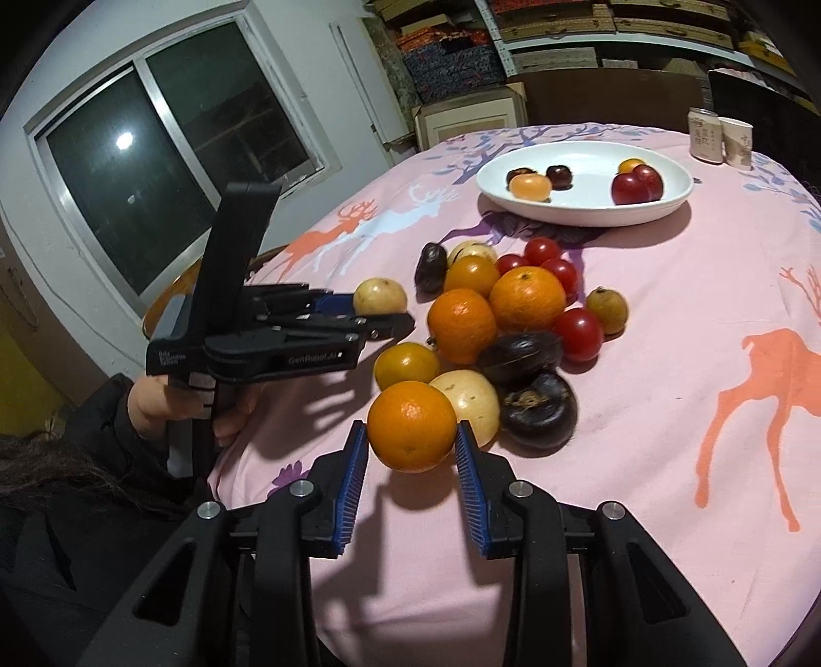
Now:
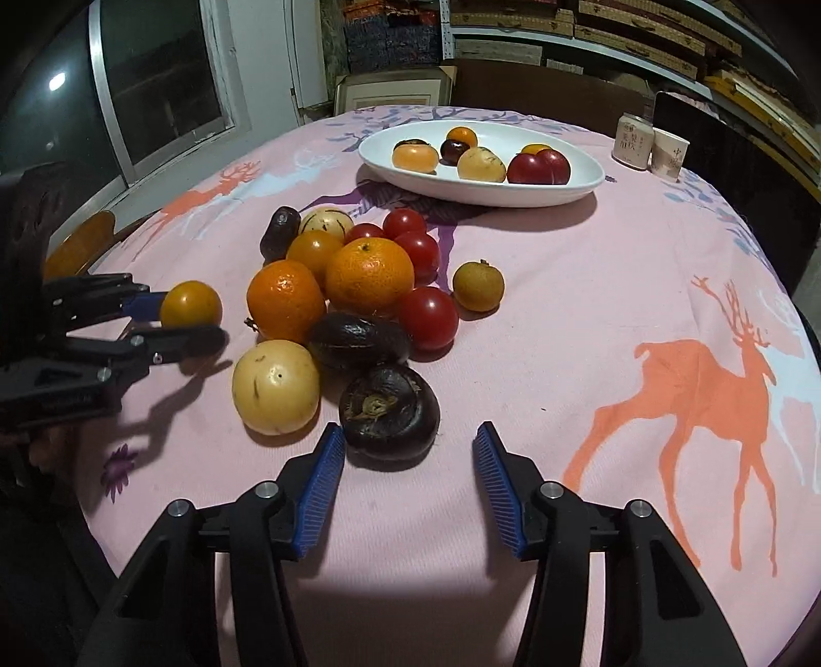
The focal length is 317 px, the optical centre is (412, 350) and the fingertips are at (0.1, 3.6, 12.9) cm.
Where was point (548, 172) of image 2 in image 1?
[645, 188]
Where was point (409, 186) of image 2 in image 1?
[532, 215]
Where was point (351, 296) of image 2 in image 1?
[519, 318]
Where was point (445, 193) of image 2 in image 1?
[566, 219]
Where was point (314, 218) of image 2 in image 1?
[463, 251]
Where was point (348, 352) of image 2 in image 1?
[522, 364]
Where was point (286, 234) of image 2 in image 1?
[439, 267]
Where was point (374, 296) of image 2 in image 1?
[538, 316]
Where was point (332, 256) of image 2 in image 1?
[495, 284]
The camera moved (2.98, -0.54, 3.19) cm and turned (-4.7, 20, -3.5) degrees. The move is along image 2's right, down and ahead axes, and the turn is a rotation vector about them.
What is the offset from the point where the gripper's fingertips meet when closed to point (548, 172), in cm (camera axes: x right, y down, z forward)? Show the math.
Match in image 1: (645, 188)
Lens distortion: too large to triangulate
Depth by eye ~ 21.4 cm
Right of the camera ~ 11.2 cm
Down from the camera ~ -14.7 cm
Offset = (right, down, depth) - fingertips = (11.2, -14.7, 21.4) - (0.1, 3.6, 12.9) = (11.1, -18.3, 8.5) cm
If I closed now, would that point be between the fingertips? no
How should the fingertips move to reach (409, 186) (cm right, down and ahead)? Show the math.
Match in image 1: (532, 215)
Lens distortion: too large to triangulate
Depth by eye ~ 23.1 cm
Right of the camera ~ -0.2 cm
Down from the camera ~ -13.2 cm
Offset = (right, down, depth) - fingertips = (-0.2, -13.2, 23.1) - (0.1, 3.6, 12.9) = (-0.3, -16.8, 10.2) cm
If I closed now, would that point be between the fingertips? no
